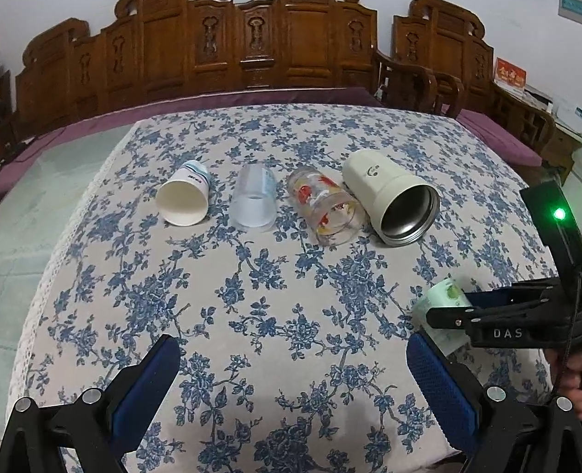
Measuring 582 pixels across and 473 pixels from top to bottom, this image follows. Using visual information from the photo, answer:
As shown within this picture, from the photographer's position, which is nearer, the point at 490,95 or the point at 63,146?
the point at 63,146

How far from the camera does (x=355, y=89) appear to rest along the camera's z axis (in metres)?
1.242

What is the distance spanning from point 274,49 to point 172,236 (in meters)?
1.202

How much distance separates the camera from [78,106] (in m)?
1.107

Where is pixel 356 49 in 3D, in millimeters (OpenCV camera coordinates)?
(322, -946, 1171)

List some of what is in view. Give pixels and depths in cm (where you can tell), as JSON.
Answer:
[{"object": "green cup", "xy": [444, 300], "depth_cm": 22.0}, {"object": "white paper cup", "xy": [183, 198], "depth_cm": 34.4}, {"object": "table", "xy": [249, 311], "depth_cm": 27.6}, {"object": "clear plastic cup", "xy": [253, 203]}, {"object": "cream metal tumbler", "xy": [392, 195], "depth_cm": 29.7}, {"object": "flowered glass", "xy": [325, 207]}]

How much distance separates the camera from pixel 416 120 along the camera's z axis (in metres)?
0.709

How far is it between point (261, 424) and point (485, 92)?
193.6 centimetres

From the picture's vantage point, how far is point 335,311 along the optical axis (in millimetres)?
278

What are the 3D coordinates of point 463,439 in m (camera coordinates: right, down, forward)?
(0.052, 0.059, 0.056)

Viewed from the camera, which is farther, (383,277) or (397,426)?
(383,277)

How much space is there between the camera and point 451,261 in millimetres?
331

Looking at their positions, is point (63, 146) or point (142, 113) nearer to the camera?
point (63, 146)

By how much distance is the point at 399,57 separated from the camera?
120.6cm

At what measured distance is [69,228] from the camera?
36.0 centimetres

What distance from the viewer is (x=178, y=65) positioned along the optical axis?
1124 mm

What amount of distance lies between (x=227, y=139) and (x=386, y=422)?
0.553 m

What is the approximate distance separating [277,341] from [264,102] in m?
1.047
